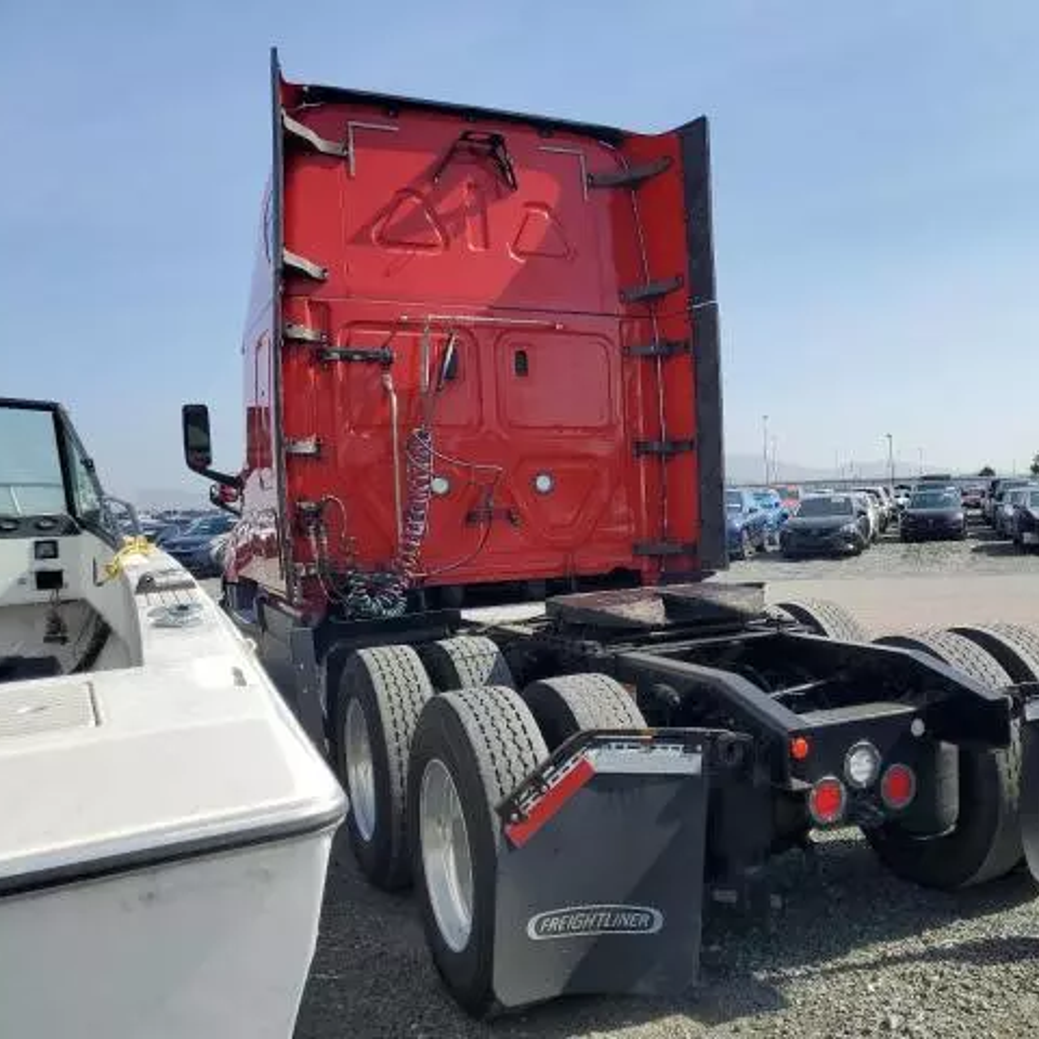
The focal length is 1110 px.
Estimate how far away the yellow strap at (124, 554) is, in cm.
438.5
